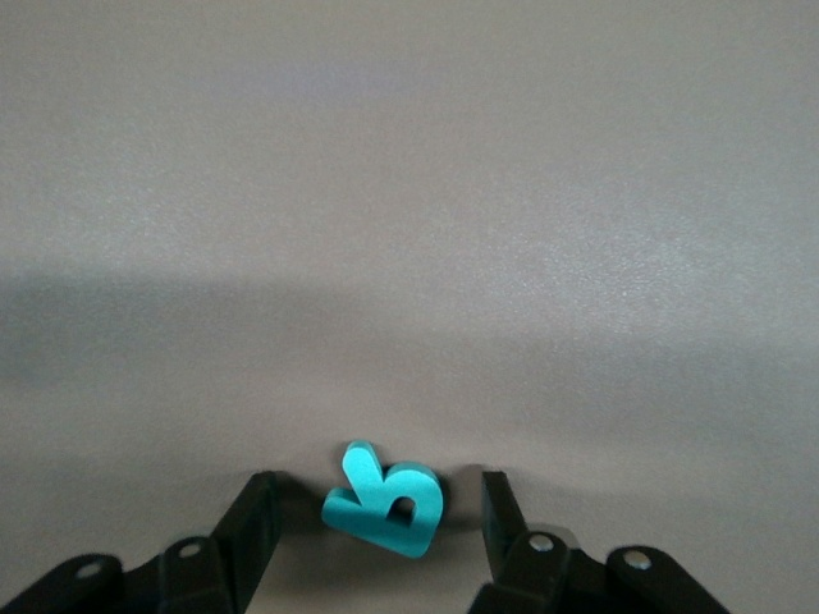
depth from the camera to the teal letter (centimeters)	14.8
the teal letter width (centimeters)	2.9
